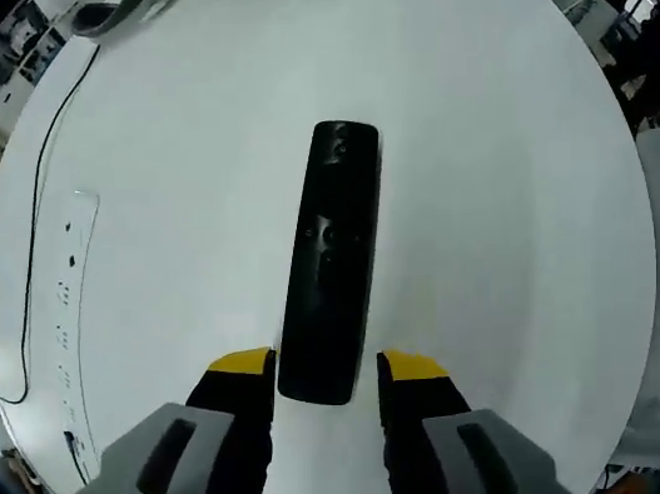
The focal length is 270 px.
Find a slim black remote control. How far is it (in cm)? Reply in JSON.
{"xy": [330, 262], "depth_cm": 12.3}
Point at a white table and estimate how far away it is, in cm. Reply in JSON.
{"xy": [491, 149], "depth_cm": 15.3}
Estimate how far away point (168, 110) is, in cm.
17.3
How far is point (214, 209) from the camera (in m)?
0.15
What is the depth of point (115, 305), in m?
0.14
